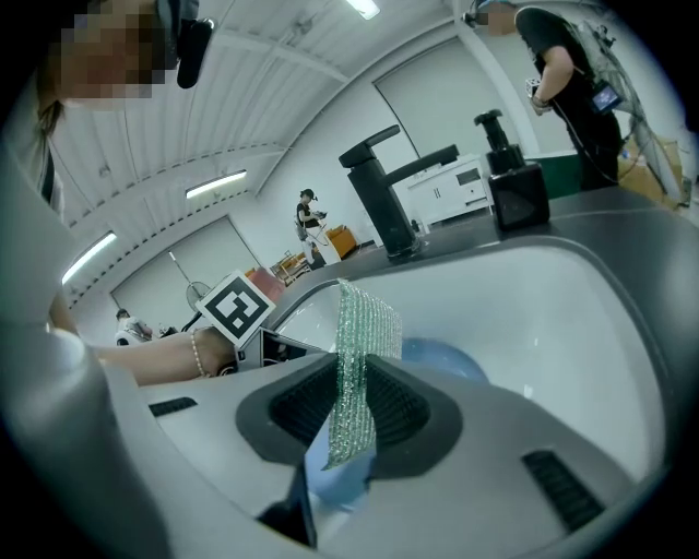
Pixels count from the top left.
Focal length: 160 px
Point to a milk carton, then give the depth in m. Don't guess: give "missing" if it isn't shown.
missing
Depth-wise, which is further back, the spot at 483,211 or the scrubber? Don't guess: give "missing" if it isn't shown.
Of the spot at 483,211 and the scrubber, the one with the larger depth is the spot at 483,211.
